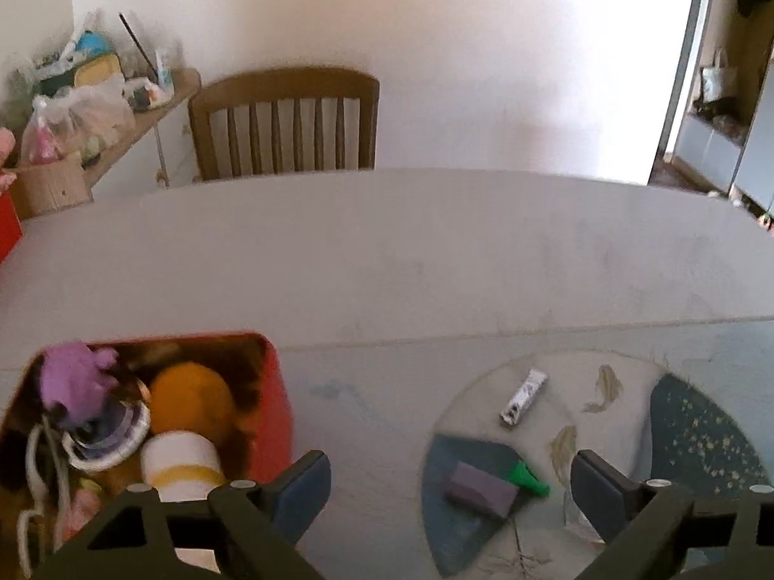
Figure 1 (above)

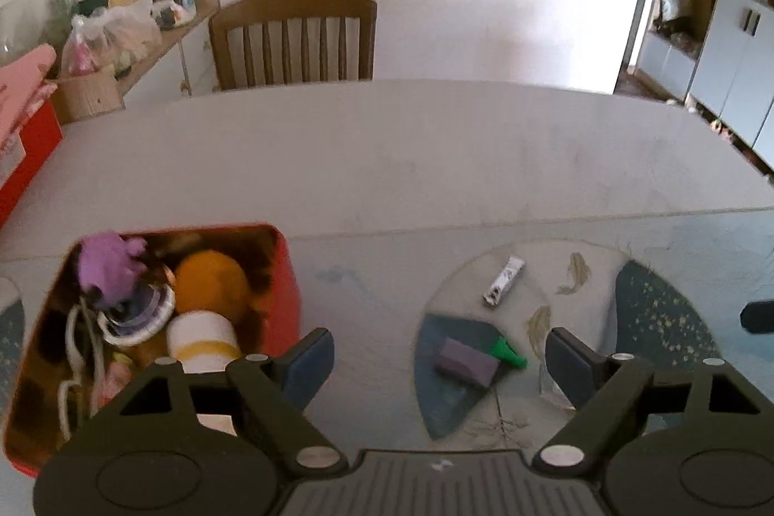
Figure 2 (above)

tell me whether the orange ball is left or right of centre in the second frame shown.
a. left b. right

a

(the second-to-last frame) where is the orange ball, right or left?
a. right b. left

b

